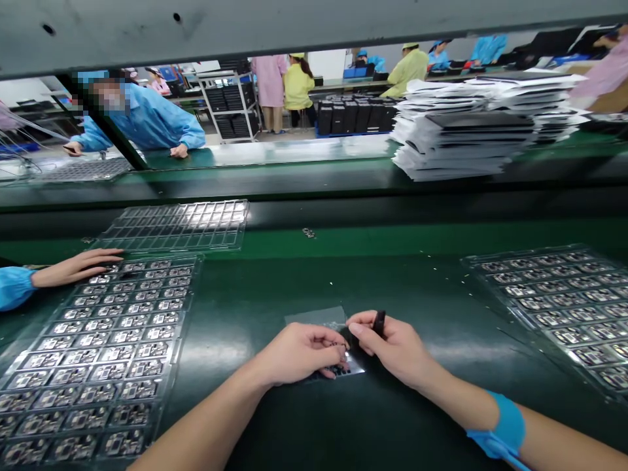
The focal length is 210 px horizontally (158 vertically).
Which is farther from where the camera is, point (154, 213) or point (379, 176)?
point (379, 176)

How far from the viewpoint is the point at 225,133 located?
9.562 ft

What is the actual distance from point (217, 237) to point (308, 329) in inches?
14.98

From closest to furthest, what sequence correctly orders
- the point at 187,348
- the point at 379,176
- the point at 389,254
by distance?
the point at 187,348, the point at 389,254, the point at 379,176

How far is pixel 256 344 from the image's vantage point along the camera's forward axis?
326mm

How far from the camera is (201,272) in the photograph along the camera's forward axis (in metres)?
0.427

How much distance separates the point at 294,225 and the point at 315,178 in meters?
0.445

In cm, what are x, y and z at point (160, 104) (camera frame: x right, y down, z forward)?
(-70.4, -79.4, 87.8)

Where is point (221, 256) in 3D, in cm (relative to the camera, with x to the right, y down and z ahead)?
(-21.9, 6.6, 46.7)

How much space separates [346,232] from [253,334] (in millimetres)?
371

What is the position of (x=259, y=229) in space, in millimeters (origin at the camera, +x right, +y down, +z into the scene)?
(-153, -24, 566)

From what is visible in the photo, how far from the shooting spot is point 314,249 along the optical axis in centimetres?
49.3

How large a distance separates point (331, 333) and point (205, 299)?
9.82 inches

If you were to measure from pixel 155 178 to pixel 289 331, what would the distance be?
1057 mm

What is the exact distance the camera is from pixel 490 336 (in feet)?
1.194

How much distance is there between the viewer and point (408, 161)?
77.2 centimetres

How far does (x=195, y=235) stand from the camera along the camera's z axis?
1.725 feet

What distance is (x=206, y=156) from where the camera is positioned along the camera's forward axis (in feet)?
3.888

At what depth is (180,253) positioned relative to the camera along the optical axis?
472 mm

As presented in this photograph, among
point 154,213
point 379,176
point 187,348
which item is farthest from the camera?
point 379,176

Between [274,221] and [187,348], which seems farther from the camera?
[274,221]

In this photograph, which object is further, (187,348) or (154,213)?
(154,213)

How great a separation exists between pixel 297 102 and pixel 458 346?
154.59 inches
